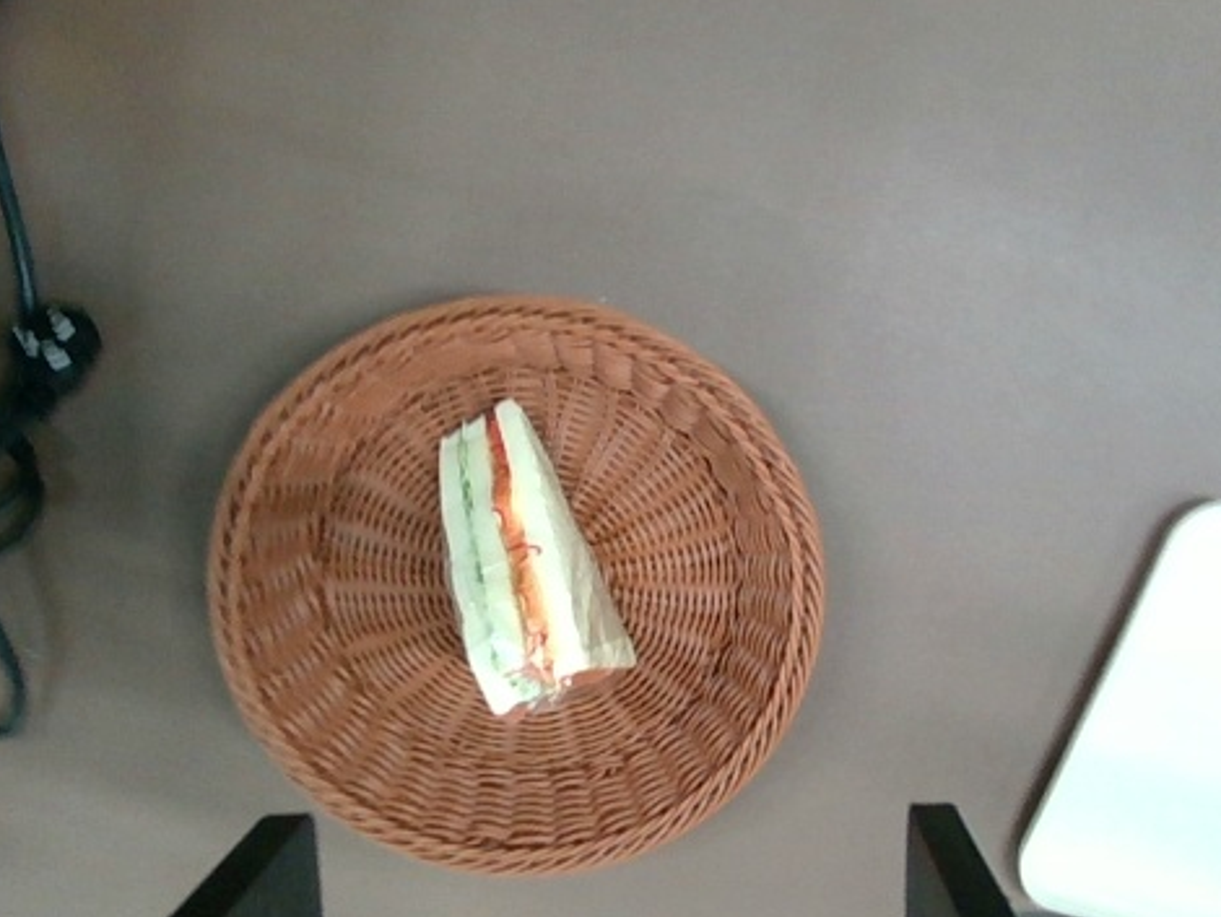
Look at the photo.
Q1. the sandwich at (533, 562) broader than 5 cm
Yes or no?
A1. yes

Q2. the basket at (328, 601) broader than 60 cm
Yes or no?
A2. no

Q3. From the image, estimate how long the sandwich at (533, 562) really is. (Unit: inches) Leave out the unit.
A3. 5.3

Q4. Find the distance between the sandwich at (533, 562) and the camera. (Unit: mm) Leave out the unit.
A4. 466

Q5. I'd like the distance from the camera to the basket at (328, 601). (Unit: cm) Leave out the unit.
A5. 52.1

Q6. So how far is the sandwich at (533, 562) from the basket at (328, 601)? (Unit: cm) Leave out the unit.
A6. 13.3

